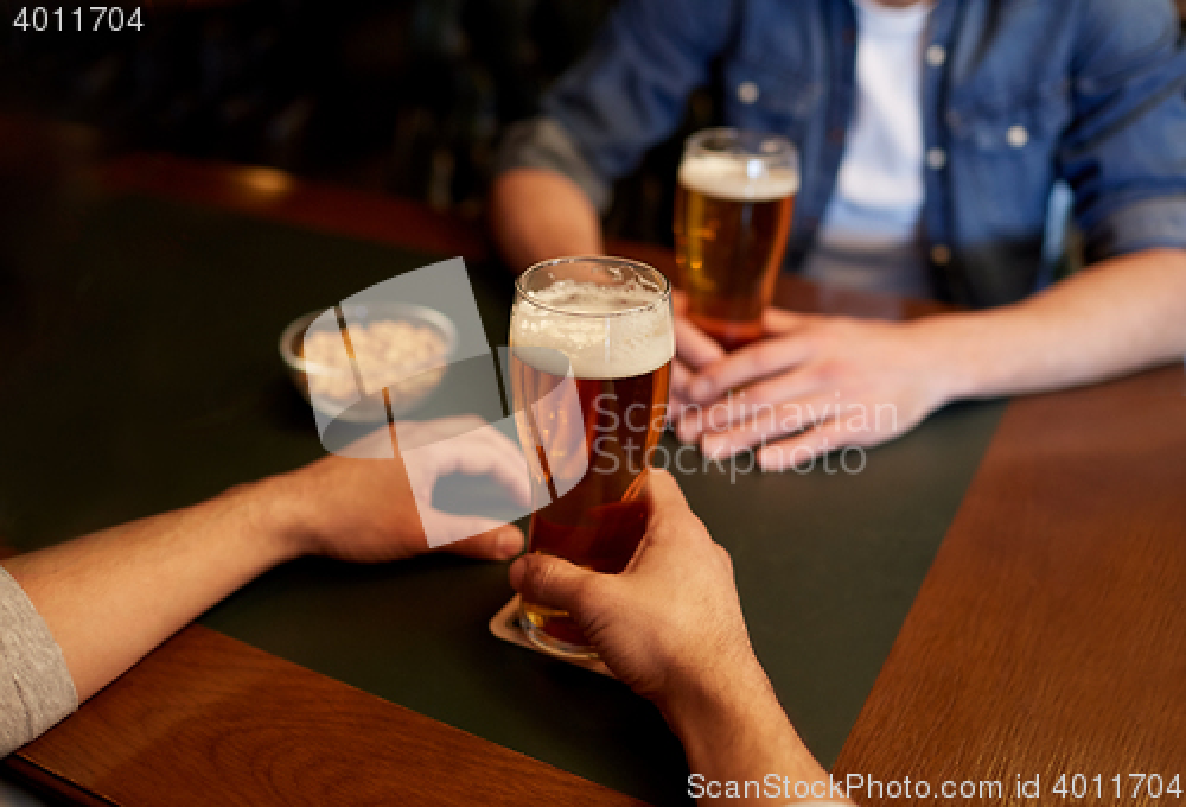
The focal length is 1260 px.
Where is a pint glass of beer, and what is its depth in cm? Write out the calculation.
Position in the image: (591, 414)
Endpoints: (572, 651), (596, 257)
Span in pixels = sqrt((596 - 572)**2 + (651 - 257)**2) = 395 px
True span ~ 18.9 cm
Depth = focal length * true span / span in pixels = 1260 * 18.9 / 395 = 60.3 cm
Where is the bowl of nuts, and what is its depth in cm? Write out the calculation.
Position in the image: (368, 359)
Endpoints: (285, 364), (456, 347)
Span in pixels = sqrt((456 - 285)**2 + (364 - 347)**2) = 172 px
True span ~ 10.4 cm
Depth = focal length * true span / span in pixels = 1260 * 10.4 / 172 = 76.2 cm
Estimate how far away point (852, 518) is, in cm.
69.5
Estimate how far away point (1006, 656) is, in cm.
60.3
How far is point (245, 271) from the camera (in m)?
0.940
